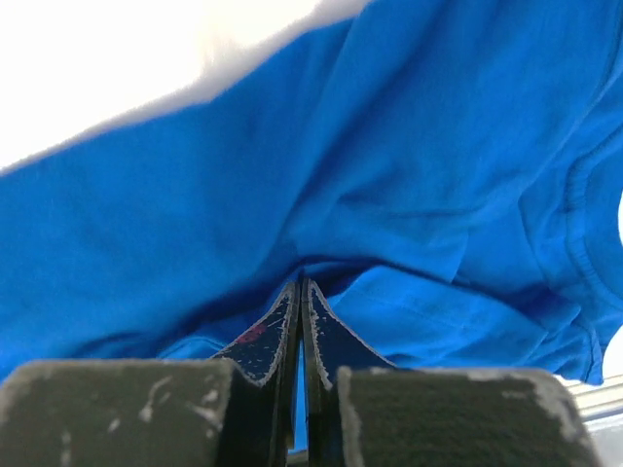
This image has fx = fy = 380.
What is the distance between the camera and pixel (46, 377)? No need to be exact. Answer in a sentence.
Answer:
Relative to the camera, pixel (46, 377) sits at a depth of 33 millimetres.
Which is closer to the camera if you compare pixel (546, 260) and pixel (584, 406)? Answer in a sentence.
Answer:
Of pixel (546, 260) and pixel (584, 406), the one in front from the camera's view is pixel (546, 260).
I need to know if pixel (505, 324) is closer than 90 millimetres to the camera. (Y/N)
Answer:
N
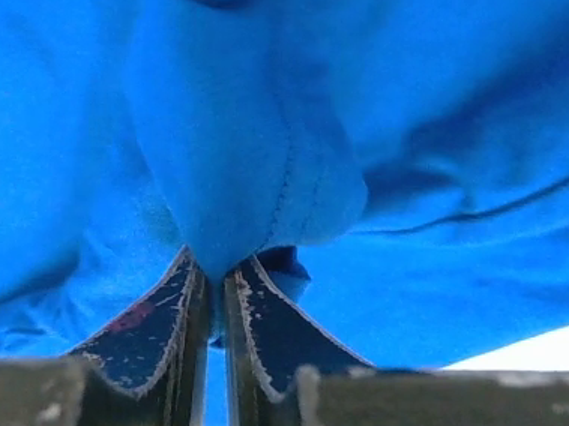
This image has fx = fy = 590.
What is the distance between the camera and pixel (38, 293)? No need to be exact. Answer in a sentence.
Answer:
Relative to the camera, pixel (38, 293) sits at a depth of 217 millimetres.
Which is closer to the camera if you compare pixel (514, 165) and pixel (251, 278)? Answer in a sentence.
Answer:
Of pixel (514, 165) and pixel (251, 278), the one in front from the camera's view is pixel (251, 278).
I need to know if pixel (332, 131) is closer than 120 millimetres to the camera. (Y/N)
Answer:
N
